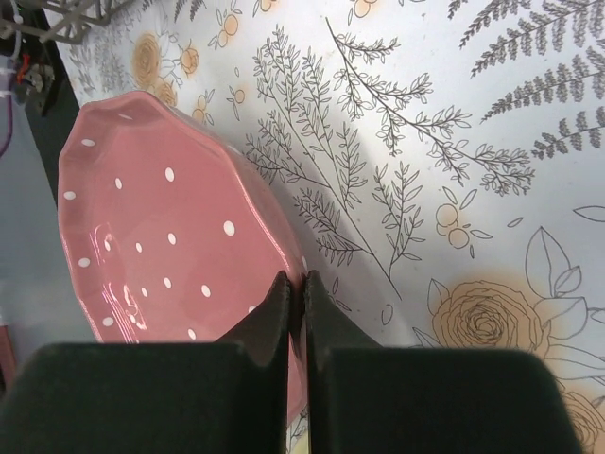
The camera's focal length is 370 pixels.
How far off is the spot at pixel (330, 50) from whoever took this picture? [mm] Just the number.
180
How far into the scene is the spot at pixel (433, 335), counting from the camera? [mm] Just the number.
162
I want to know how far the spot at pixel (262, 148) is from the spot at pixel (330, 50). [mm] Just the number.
64
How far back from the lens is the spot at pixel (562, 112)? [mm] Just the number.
126
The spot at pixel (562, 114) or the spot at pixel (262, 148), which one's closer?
spot at pixel (562, 114)
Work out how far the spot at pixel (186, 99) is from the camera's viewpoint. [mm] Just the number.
254
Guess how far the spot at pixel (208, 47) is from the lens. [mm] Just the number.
236
